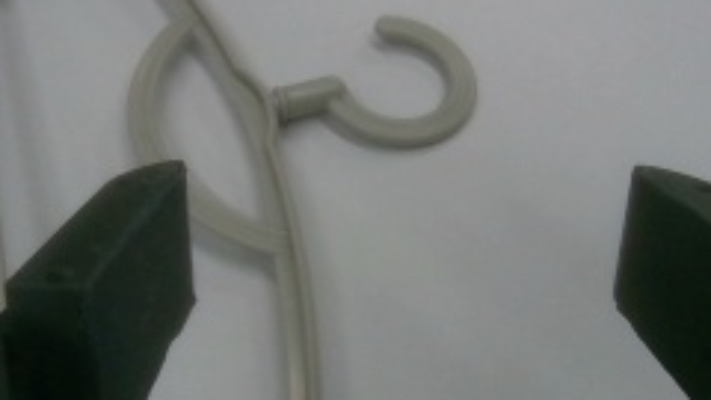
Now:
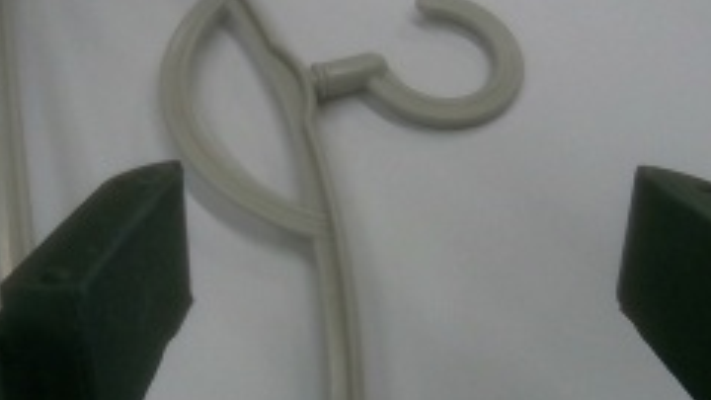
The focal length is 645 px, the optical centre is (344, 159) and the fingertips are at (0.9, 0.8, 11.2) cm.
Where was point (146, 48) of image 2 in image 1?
[115, 73]
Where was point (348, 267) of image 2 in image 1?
[308, 283]
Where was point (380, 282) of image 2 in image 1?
[339, 296]
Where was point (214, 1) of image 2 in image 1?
[181, 27]
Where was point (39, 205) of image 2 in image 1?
[11, 228]
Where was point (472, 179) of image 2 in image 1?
[428, 195]
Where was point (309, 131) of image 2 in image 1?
[271, 152]
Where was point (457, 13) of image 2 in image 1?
[414, 36]
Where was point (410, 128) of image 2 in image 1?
[368, 148]
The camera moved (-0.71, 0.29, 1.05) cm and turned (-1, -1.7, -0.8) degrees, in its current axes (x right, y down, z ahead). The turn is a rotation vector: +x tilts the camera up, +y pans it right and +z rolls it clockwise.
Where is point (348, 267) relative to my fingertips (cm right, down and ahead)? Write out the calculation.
Same point in image 1: (308, 283)
Lens distortion: small
Without the rotation = (308, 283) rotated by (1, 1.7, 0.8) degrees = (326, 271)
Shift in x = 326 − 348 = -22 px
Pixels from centre = 326 − 344 = -18 px
Depth = (focal length × move right − pixels from centre × move ahead) / shift = (645 × (-0.71) − (-18) × 1.05) / (-22) = (-457.95 − (-18.9)) / (-22) = -439.05 / (-22) = 20.0 cm
Right of the camera = (x − centre x) × depth / focal length = (348 − 344) × 20.0 / 645 = 0.1 cm
Down from the camera = (y − centre y) × depth / focal length = (267 − 159) × 20.0 / 645 = 3.3 cm
Offset = (right, down, depth) − fingertips = (0.1, 3.3, 20.0) − (0.9, 0.8, 11.2) = (-0.8, 2.5, 8.8) cm
Between the fingers? no
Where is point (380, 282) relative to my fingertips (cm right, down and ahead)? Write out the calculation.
Same point in image 1: (339, 296)
Lens distortion: small
Without the rotation = (339, 296) rotated by (1, 1.7, 0.8) degrees = (356, 284)
Shift in x = 356 − 380 = -24 px
Pixels from centre = 356 − 344 = 12 px
Depth = (focal length × move right − pixels from centre × move ahead) / shift = (645 × (-0.71) − 12 × 1.05) / (-24) = (-457.95 − 12.6) / (-24) = -470.55 / (-24) = 19.6 cm
Right of the camera = (x − centre x) × depth / focal length = (380 − 344) × 19.6 / 645 = 1.1 cm
Down from the camera = (y − centre y) × depth / focal length = (282 − 159) × 19.6 / 645 = 3.7 cm
Offset = (right, down, depth) − fingertips = (1.1, 3.7, 19.6) − (0.9, 0.8, 11.2) = (0.2, 2.9, 8.4) cm
Between the fingers? no
